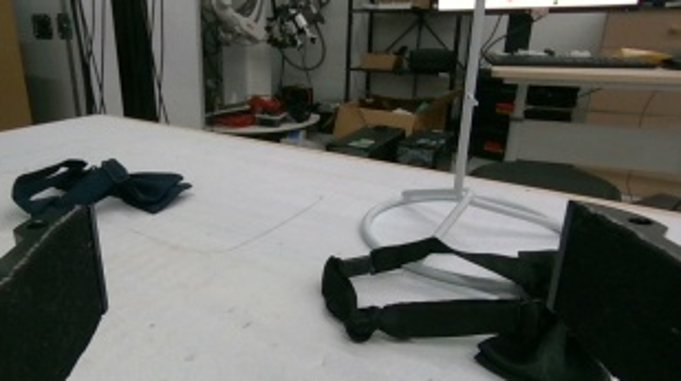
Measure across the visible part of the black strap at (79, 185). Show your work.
Physical size ≈ 12.7 cm
Opposite edges: (14, 187), (188, 184)
Size in the image = √((188 - 14)² + (187 - 184)²) = 174 px
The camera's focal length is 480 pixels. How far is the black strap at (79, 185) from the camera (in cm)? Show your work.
Distance = focal length · physical size / size in the image = 480 · 12.7 / 174 = 35.0 cm
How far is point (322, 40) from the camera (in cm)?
350.6
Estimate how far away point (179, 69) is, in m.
2.541
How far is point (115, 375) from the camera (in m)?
0.193
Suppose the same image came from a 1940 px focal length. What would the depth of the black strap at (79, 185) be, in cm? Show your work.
Distance = focal length · physical size / size in the image = 1940 · 12.7 / 174 = 141.6 cm
